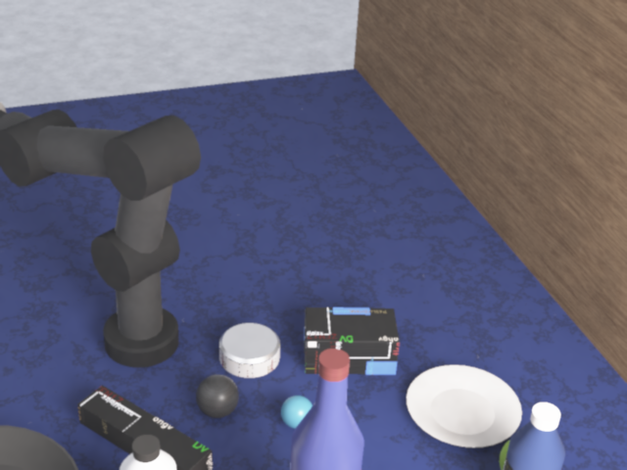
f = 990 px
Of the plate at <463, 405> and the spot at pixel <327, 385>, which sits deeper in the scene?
plate at <463, 405>
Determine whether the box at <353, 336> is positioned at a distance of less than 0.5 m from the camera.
No.
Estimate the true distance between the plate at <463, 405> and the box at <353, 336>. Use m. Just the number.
0.18
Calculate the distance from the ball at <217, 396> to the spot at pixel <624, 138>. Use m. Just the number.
0.64
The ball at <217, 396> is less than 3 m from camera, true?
Yes.
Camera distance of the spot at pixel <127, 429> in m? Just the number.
1.23
